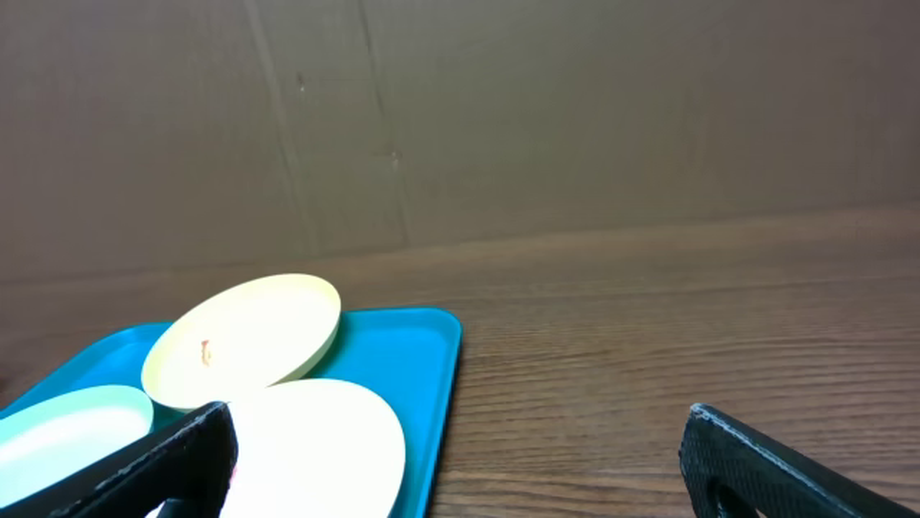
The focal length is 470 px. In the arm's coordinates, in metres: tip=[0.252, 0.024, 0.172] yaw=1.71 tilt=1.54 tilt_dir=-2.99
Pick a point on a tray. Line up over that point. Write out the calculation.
Tray: at (419, 361)
Where the gripper would land: below the picture
Gap right in the picture ≈ -0.064 m
Gap up in the picture ≈ 0.258 m
Picture right, in the arm's axes = (cos(yaw), sin(yaw)) = (cos(1.71), sin(1.71)) = (-0.139, 0.990)
Picture up, in the arm's axes = (-sin(yaw), cos(yaw)) = (-0.990, -0.139)
Move = gap right * picture right + gap up * picture up = -0.064 * (-0.139, 0.990) + 0.258 * (-0.990, -0.139) = (-0.247, -0.099) m
New position = tip + move = (0.252, 0.024) + (-0.247, -0.099) = (0.005, -0.075) m
Length of the move = sqrt((-0.247)^2 + (-0.099)^2) = 0.266 m
Already lined up (within 0.02 m)? 0.266 >= 0.02, so no
